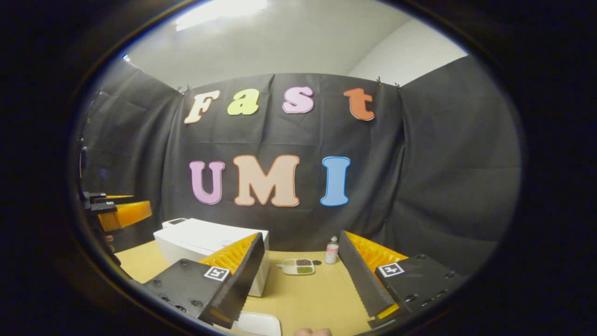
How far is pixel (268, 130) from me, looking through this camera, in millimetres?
915 millimetres.
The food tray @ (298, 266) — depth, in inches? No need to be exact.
26 inches.
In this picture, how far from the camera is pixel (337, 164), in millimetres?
896 millimetres.
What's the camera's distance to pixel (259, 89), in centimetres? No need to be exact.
96 centimetres.
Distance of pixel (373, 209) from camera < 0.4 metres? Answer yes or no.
No.
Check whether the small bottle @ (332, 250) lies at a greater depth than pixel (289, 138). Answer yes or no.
No.
